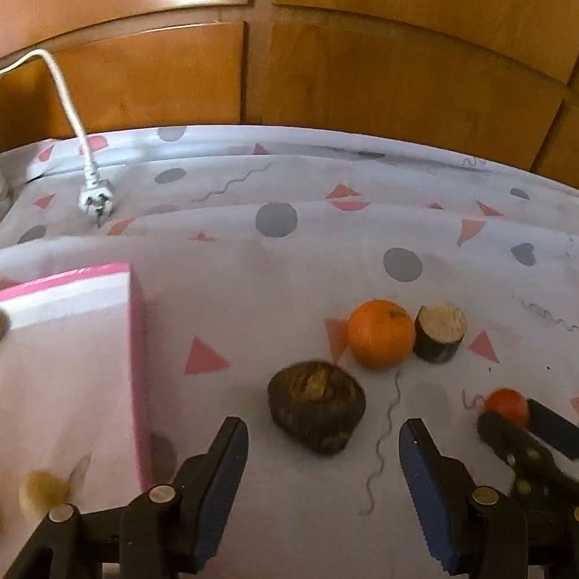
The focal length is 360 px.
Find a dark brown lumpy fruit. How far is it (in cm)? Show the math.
Position in the image: (317, 405)
Edge pixels: (273, 376), (355, 428)
Apparent span = sqrt((355 - 273)^2 + (428 - 376)^2) = 97 px
Physical span ≈ 4.7 cm
Depth = focal length * physical span / apparent span = 360 * 4.7 / 97 = 17.4 cm
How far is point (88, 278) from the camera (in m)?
0.176
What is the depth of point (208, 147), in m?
0.315
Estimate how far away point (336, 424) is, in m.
0.160
